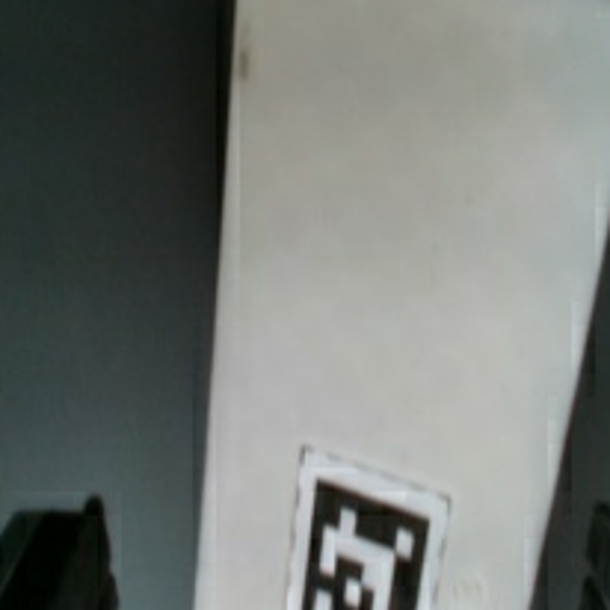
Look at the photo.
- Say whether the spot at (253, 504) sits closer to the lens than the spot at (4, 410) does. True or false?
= true
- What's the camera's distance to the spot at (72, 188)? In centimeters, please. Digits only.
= 10.9
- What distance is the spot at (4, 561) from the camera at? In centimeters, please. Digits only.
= 6.7
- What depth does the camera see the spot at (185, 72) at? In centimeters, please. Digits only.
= 10.2
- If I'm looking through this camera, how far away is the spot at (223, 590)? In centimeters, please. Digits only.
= 8.9
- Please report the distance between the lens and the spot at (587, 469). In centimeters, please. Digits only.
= 10.9
